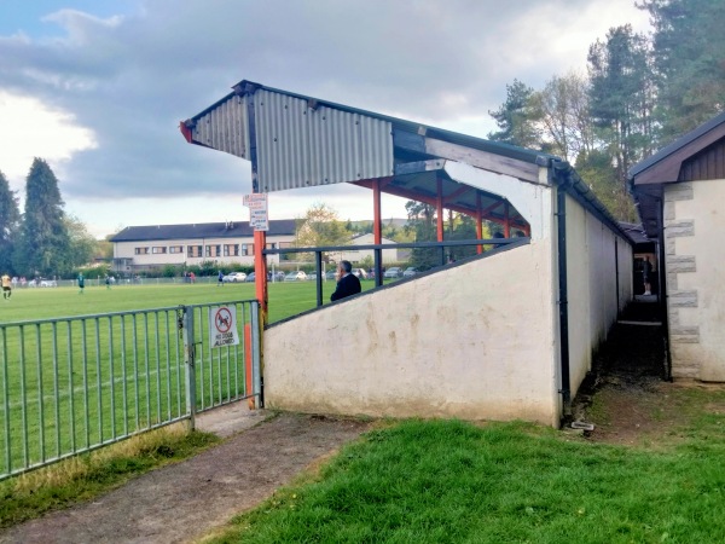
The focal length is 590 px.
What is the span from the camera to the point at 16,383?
9609 mm

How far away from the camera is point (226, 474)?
498 cm

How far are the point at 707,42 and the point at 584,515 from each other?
35.8 m

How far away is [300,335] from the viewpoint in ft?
23.6

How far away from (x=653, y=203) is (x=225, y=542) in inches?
443

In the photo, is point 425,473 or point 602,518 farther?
point 425,473

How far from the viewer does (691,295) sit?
339 inches

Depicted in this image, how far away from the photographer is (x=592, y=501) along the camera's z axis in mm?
3938

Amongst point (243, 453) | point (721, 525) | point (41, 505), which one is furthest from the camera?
point (243, 453)

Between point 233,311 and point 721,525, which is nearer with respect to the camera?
point 721,525

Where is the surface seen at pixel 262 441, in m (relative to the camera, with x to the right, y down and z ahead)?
(-1.00, 1.70, 5.94)

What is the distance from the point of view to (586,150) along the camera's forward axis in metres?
40.8

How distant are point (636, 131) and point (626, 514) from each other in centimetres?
4035

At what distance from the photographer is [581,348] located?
8.20 meters

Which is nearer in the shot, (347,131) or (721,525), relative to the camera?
(721,525)

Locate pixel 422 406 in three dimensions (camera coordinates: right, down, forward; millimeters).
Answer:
(661, 1489, 6551)

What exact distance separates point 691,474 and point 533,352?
1.95 meters

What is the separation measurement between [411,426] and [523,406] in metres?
1.24

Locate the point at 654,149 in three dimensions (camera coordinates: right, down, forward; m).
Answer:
(17.64, -7.42, 35.84)

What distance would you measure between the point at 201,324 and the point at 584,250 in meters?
5.68

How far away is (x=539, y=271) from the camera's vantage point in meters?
6.02

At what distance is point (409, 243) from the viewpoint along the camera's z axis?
6.93 meters

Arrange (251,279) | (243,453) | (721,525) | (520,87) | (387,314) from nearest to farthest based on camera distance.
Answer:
(721,525)
(243,453)
(387,314)
(520,87)
(251,279)
